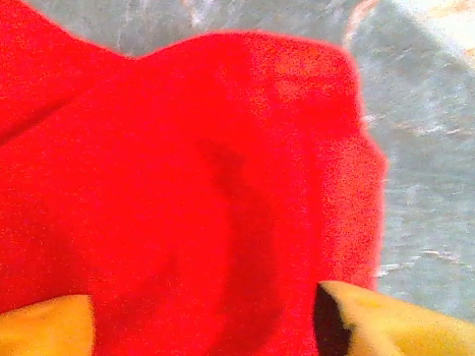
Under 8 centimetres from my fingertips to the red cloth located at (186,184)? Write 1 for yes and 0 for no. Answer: 1
